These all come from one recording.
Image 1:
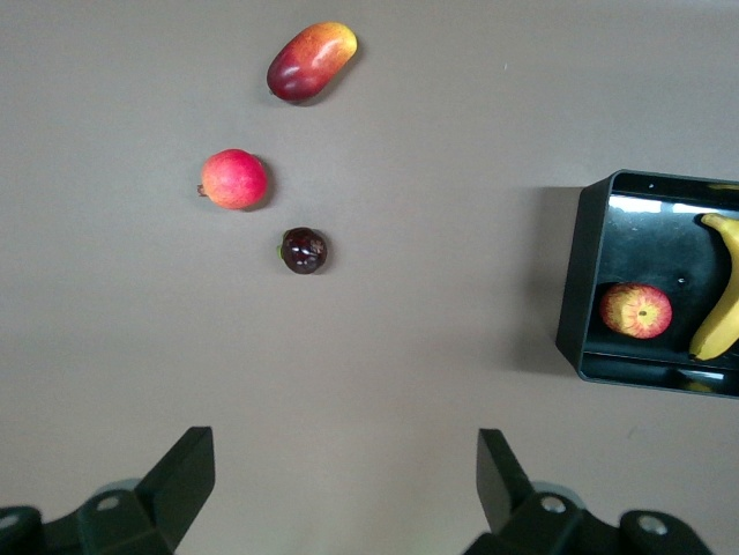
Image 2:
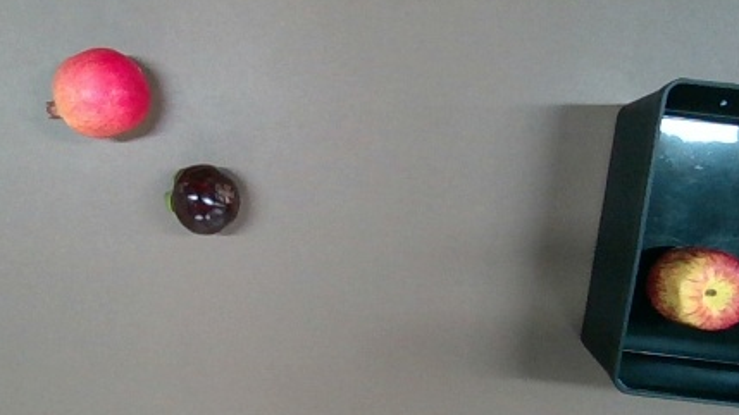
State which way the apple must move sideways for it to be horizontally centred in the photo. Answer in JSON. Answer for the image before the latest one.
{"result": "left"}

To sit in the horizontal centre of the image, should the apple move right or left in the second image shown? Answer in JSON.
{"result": "left"}

